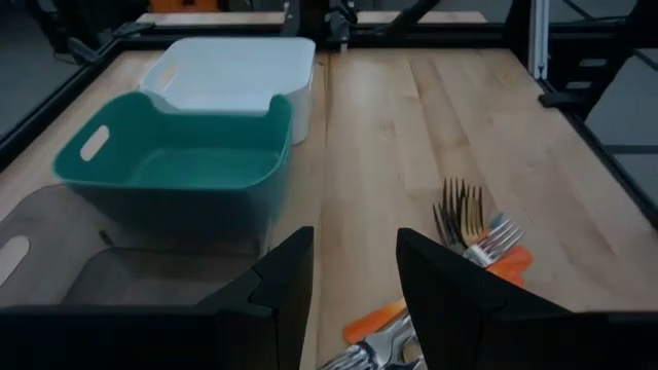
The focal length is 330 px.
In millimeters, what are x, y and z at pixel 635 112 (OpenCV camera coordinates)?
(1642, -411, 1776)

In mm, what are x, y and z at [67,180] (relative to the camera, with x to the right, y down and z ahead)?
(-217, -7, 271)

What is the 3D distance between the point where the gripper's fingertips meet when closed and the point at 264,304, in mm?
55

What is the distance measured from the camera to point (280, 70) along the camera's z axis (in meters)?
0.488

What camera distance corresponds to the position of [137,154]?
15.22 inches

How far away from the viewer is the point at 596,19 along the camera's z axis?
2.162ft

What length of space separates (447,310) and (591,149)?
0.462 metres

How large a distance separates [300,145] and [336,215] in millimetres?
124

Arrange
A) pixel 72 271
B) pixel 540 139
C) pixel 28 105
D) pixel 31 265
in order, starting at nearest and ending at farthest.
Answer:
pixel 31 265 < pixel 72 271 < pixel 540 139 < pixel 28 105

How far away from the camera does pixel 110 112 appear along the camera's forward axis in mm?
352

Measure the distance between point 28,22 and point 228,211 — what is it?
4206 mm

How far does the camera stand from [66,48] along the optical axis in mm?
2659

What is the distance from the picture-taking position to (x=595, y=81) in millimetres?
652

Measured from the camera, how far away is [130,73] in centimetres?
56.7

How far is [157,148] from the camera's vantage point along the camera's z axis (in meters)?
0.405

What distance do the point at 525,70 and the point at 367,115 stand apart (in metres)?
0.308

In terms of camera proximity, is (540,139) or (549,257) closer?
(549,257)

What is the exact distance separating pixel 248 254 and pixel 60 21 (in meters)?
3.293

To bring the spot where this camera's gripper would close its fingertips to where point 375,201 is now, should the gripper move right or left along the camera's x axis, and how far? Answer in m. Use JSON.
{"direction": "right", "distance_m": 0.037}

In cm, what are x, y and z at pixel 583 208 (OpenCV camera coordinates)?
(26.6, 2.1, 34.8)

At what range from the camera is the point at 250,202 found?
273 mm

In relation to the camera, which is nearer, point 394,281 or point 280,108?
point 394,281

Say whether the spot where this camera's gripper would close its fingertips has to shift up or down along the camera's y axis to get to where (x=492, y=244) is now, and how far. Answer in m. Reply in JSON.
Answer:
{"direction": "down", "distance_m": 0.032}

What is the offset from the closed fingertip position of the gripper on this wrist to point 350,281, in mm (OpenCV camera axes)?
(6, 63, 185)

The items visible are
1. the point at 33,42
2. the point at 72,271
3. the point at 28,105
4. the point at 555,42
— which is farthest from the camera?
the point at 33,42

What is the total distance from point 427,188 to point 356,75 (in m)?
0.267

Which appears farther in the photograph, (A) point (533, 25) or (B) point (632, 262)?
(A) point (533, 25)
